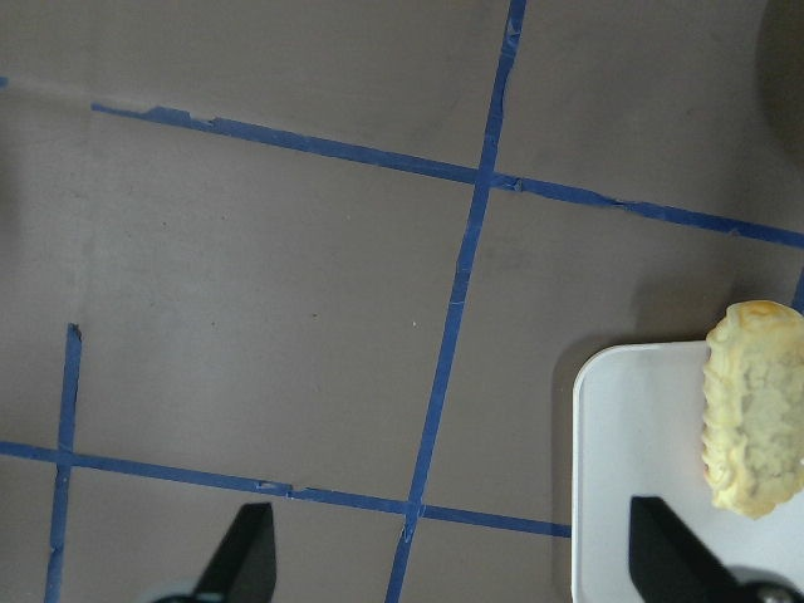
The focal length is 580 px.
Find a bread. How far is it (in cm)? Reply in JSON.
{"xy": [755, 367], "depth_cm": 35.9}
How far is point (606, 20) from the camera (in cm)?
36.5
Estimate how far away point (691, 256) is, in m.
0.395
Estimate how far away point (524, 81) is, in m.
0.369
